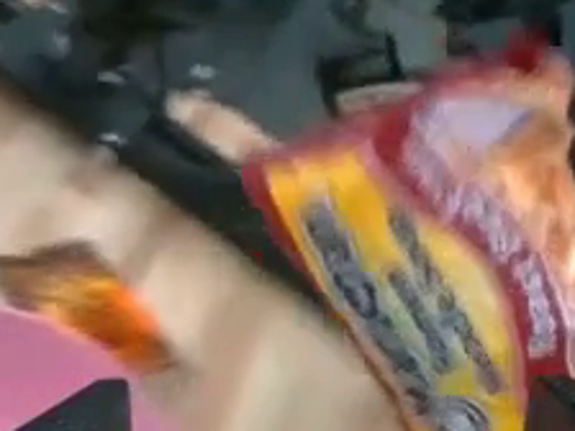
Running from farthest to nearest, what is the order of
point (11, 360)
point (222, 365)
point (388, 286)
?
point (222, 365)
point (11, 360)
point (388, 286)

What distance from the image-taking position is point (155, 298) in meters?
0.553

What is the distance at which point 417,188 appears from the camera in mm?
248

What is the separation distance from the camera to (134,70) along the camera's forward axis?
25.27 inches

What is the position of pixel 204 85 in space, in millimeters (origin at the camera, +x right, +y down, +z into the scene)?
(-79, -120, 789)

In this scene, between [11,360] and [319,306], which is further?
[319,306]

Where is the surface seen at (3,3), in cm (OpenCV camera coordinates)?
(-22.2, -16.4, 65.4)

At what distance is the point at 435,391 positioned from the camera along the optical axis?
0.232 m

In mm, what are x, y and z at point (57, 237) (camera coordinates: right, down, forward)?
(-149, 14, 535)

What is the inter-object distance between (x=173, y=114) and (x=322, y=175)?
50.0cm

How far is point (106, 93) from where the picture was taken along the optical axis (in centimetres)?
62.5

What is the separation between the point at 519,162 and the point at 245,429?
0.315 metres

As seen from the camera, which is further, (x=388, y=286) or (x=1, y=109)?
(x=1, y=109)

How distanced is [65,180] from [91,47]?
0.099 metres

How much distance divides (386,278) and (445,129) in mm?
52

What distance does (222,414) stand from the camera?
1.684ft

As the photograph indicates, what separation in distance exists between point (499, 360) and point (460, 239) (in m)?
0.036

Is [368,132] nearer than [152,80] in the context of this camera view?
Yes

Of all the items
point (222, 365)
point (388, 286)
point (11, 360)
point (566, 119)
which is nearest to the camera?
point (388, 286)

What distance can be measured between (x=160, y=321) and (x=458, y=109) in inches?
12.72

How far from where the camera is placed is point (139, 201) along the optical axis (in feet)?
2.025

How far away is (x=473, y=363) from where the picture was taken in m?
0.232

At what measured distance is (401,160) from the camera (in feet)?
0.825
